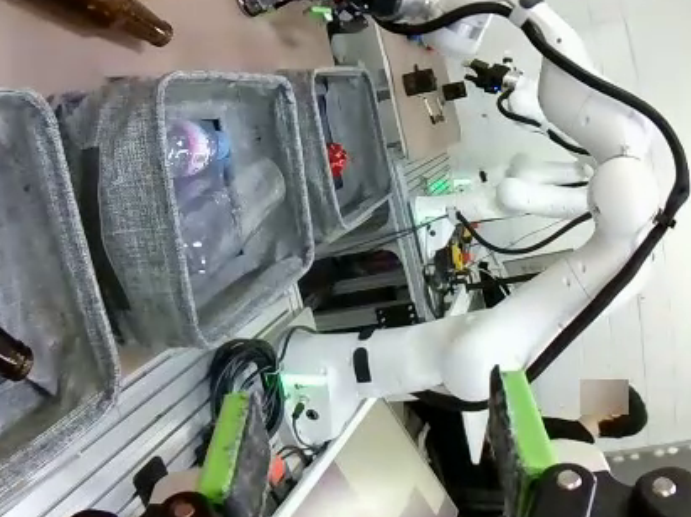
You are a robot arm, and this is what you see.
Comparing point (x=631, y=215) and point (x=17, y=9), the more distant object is point (x=631, y=215).
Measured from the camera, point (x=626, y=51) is 3.043m away.
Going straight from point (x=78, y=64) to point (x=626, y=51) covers 3.288m.
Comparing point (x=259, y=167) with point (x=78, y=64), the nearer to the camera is point (x=78, y=64).
